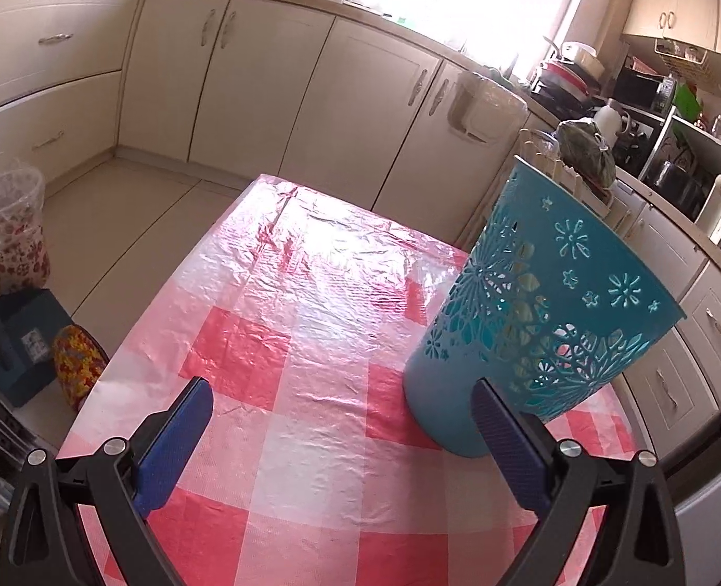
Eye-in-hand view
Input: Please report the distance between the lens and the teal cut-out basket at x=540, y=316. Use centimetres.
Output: 12.1
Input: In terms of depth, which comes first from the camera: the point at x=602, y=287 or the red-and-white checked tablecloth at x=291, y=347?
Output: point at x=602, y=287
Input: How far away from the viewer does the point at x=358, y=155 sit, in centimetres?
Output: 104.1
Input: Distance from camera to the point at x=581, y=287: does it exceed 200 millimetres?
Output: No.
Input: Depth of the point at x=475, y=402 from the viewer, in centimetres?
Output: 10.8
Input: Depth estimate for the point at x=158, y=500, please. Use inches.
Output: 2.3
